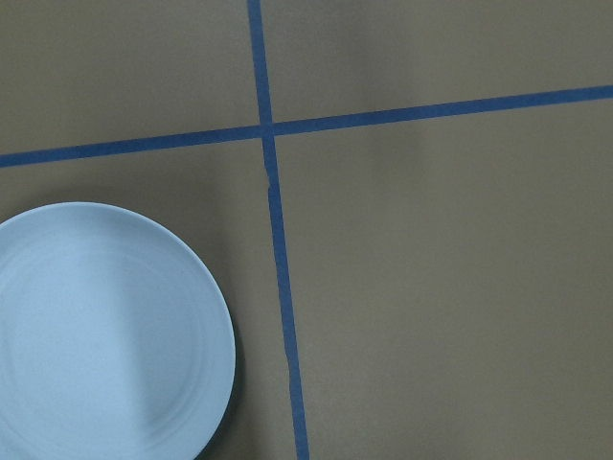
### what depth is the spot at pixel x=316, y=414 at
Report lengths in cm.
around 36.0 centimetres

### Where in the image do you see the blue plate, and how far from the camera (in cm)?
x=106, y=335, 35.6 centimetres

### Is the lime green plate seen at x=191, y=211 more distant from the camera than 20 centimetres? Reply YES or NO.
lime green plate not found

